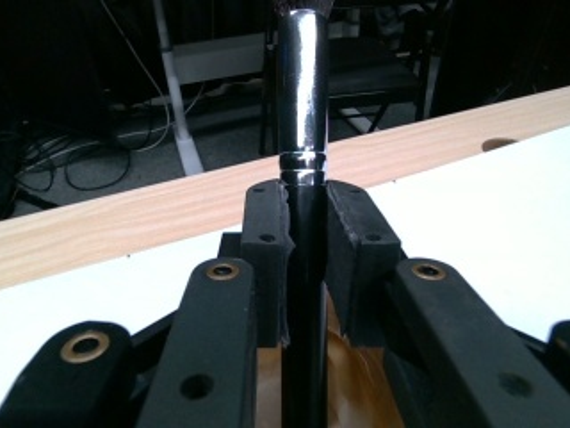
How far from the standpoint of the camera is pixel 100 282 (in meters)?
0.220

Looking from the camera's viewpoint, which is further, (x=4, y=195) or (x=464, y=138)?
(x=4, y=195)

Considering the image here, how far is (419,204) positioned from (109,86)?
170.0 cm

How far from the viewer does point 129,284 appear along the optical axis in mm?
219

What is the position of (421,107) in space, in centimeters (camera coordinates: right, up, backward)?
(38.9, 30.3, -110.7)

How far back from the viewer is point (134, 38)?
58.22 inches

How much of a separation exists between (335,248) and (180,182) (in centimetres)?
25.8

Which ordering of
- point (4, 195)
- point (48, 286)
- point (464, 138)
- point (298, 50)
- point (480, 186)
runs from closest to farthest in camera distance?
point (298, 50) → point (48, 286) → point (480, 186) → point (464, 138) → point (4, 195)

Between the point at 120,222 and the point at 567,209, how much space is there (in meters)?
0.321

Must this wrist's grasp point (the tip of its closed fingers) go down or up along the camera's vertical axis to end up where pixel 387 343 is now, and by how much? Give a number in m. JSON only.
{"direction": "down", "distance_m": 0.020}

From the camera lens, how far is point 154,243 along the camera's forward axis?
27.0cm

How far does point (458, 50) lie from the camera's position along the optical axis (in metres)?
1.126

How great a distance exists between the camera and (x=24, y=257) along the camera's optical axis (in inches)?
10.32

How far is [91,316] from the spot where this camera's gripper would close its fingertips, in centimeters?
15.0

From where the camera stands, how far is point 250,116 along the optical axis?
182.8 cm

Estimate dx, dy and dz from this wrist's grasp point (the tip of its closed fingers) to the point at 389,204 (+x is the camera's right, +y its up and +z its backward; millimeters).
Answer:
(65, 13, -161)

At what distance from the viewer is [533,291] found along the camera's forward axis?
21.5cm

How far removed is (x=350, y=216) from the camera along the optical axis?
8.9 centimetres

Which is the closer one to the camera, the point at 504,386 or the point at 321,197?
the point at 504,386

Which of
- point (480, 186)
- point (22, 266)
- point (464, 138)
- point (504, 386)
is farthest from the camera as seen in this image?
point (464, 138)

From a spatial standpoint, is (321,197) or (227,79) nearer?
(321,197)

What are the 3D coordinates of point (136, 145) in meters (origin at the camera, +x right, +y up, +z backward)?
(-0.637, 0.294, -1.633)

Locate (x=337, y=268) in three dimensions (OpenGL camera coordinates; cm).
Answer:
(1.2, -1.3, -9.2)

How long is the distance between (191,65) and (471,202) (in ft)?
4.446

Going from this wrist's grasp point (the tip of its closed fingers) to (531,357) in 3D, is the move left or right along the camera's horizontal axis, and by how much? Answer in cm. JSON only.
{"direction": "right", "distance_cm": 2.6}

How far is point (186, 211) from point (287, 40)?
21.5 centimetres

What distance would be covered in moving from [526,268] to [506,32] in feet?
3.858
